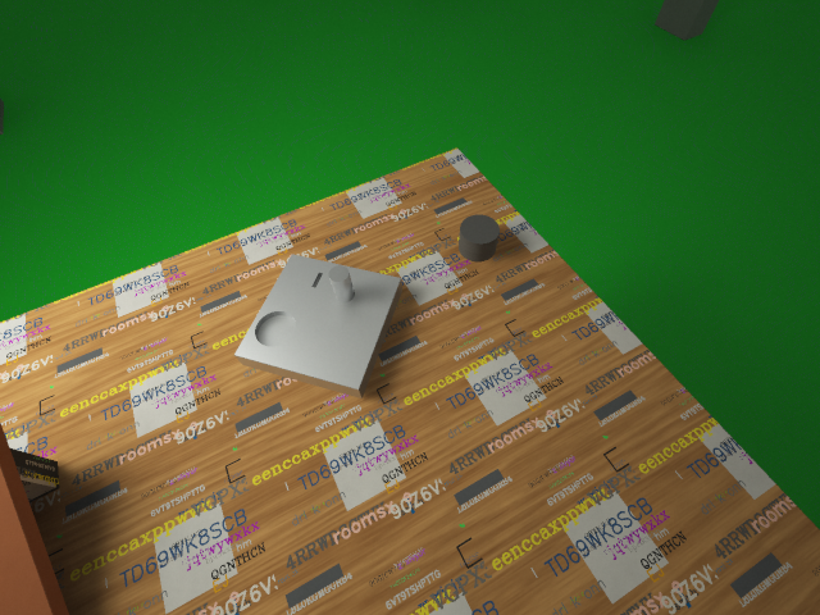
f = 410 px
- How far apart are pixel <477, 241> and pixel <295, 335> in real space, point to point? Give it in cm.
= 26.4
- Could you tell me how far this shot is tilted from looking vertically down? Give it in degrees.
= 32
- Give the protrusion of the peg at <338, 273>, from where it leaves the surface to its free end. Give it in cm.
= 4.4
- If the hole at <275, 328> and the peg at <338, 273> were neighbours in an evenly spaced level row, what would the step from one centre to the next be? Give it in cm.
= 9.5
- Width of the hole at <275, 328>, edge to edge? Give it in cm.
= 5.0
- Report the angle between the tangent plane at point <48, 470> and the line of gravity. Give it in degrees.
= 0
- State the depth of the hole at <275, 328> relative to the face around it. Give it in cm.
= 0.9
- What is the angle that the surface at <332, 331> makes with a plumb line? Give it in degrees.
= 90
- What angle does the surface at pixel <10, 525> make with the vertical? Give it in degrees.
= 68
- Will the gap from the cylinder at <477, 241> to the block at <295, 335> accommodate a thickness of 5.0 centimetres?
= yep
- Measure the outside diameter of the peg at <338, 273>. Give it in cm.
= 2.4
